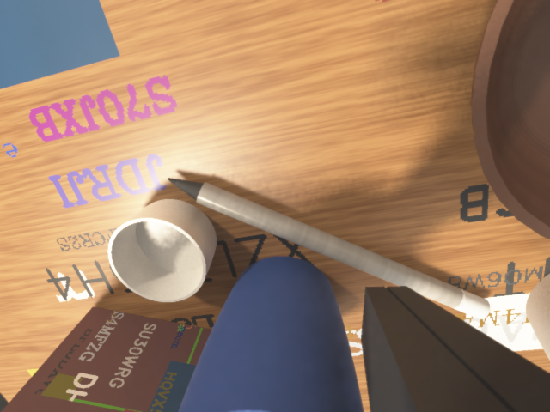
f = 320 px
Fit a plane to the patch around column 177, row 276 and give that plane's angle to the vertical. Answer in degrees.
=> 5°
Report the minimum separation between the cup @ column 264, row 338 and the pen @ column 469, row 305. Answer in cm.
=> 0.8 centimetres
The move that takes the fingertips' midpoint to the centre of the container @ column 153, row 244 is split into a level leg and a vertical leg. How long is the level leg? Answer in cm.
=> 7.4 centimetres
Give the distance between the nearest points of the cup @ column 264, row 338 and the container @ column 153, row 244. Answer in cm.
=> 1.1 centimetres
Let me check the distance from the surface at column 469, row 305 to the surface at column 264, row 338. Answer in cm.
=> 8.4 centimetres
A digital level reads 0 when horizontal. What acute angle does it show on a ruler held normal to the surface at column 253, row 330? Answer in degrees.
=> 3°
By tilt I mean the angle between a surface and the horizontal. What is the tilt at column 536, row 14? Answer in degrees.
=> 26°
